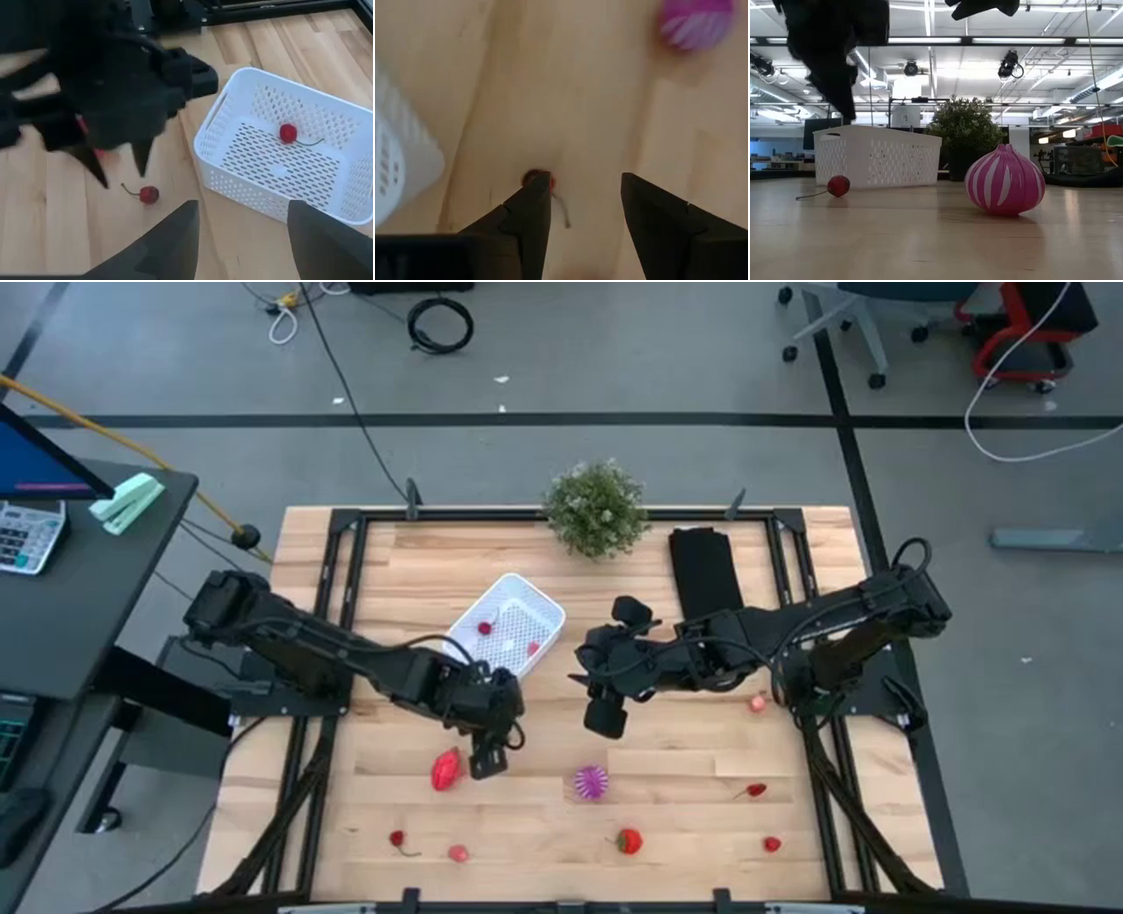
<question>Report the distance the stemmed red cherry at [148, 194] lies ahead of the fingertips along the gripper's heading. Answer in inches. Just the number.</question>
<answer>8.7</answer>
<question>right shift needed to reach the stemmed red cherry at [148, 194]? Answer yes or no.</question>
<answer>No</answer>
